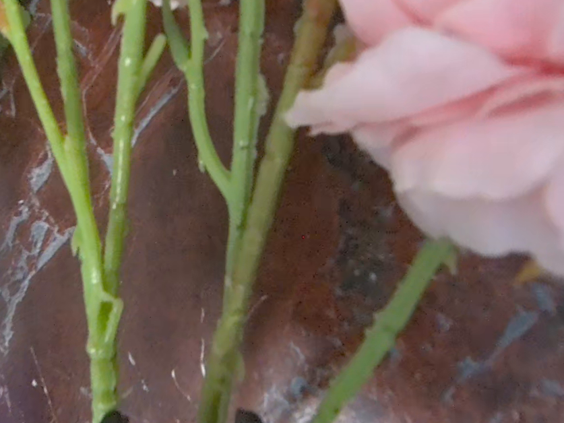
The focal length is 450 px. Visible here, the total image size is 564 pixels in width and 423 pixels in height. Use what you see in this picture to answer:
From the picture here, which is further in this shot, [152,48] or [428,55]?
[152,48]

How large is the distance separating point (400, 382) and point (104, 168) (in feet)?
0.306

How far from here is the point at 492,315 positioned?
0.111 m

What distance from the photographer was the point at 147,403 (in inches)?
5.33

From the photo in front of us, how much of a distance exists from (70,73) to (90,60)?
33mm

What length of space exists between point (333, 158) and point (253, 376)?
2.27 inches

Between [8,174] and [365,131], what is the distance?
0.123 meters

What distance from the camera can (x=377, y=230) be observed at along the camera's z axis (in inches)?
4.47

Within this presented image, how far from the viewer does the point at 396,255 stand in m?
0.114

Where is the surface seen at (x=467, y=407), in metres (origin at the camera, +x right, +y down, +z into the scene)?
(0.038, 0.039, 0.114)

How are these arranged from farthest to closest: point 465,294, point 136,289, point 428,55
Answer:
point 136,289
point 465,294
point 428,55

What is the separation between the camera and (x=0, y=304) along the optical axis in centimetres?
14.6

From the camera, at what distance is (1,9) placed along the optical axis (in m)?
0.088

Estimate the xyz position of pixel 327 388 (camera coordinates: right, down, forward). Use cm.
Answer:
(0.9, 4.0, 12.1)

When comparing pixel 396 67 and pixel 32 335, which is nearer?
pixel 396 67

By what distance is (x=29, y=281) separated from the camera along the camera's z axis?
0.464ft

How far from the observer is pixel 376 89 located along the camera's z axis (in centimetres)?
6.4

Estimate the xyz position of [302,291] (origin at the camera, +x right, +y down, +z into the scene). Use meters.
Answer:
(0.004, 0.018, 0.119)

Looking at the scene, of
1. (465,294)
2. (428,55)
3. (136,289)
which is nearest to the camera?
(428,55)

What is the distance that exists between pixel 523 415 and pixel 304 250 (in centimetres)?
5.3

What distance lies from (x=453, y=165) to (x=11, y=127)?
0.133 meters

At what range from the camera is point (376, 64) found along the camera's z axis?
0.062 meters

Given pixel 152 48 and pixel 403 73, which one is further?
pixel 152 48
